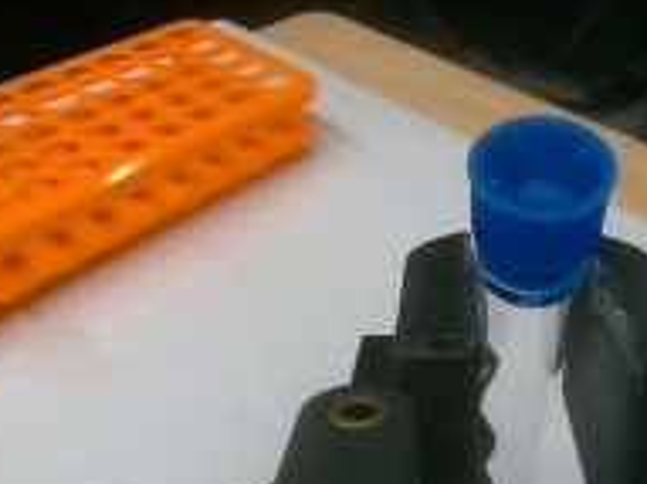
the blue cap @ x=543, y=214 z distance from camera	71 mm
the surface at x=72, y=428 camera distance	310 mm
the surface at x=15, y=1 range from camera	1097 mm
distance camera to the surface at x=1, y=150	389 mm
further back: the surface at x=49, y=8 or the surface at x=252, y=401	the surface at x=49, y=8
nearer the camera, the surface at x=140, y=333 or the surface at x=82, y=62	the surface at x=140, y=333
